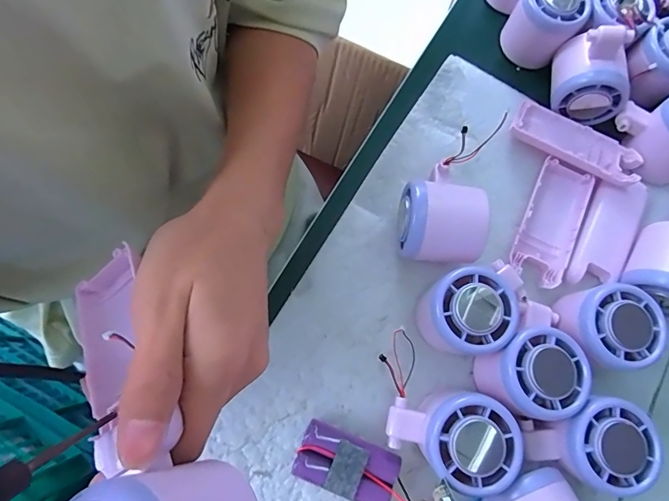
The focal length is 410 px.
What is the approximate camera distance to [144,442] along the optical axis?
6.10 inches

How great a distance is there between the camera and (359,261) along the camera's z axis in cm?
31.0

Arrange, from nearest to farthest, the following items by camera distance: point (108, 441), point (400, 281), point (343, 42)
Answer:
point (108, 441)
point (400, 281)
point (343, 42)

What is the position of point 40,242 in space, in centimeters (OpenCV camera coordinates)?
(-18.5, -0.5, 27.1)

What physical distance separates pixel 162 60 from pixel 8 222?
0.415 feet

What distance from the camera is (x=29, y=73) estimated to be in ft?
0.592

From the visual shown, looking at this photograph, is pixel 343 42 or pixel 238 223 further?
pixel 343 42

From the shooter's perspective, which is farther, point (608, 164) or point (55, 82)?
point (608, 164)

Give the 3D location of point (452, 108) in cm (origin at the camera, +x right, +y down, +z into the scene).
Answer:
(10.3, -12.4, 35.3)

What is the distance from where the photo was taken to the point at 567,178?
13.16 inches

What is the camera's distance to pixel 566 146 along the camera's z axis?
324mm

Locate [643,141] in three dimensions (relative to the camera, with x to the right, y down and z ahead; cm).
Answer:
(25.9, -9.1, 33.1)

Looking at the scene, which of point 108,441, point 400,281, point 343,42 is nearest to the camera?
point 108,441

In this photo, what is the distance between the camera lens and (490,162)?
13.31 inches

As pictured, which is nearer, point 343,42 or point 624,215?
point 624,215

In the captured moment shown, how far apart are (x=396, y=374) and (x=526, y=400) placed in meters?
0.086

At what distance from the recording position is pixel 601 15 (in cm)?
32.9

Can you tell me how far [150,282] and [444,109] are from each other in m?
0.280

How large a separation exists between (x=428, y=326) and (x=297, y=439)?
0.395 feet

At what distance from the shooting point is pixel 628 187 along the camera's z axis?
0.319m

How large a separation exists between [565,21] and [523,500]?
35.9 centimetres

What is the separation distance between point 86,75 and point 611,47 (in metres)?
0.353

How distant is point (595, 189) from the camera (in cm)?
32.6
